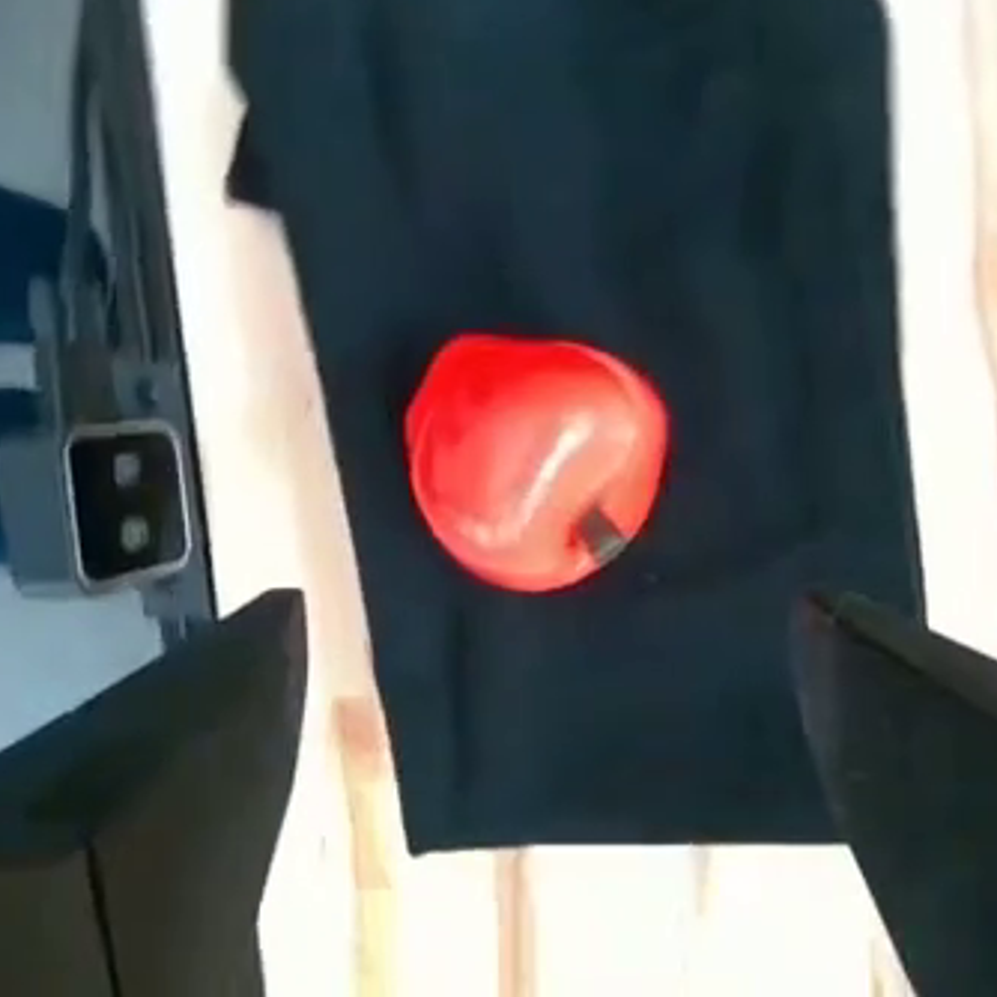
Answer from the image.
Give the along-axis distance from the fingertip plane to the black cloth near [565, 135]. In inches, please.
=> approx. 5.9 in
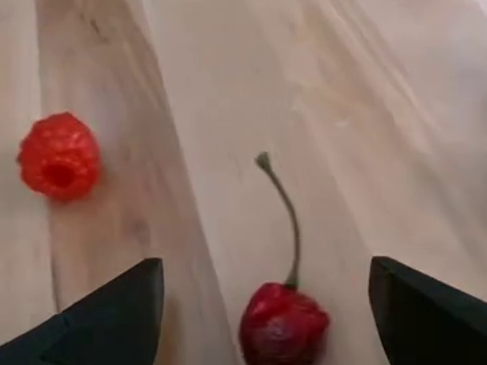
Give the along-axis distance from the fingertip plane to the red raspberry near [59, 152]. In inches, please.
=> approx. 0.9 in
